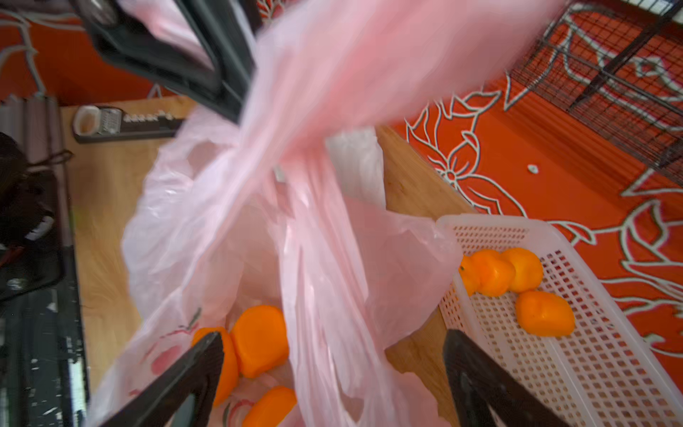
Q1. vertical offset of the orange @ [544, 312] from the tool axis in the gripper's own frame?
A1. Down 21.4 cm.

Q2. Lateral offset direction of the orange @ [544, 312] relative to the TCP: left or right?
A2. Right.

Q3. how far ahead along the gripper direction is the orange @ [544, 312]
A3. 20.6 cm.

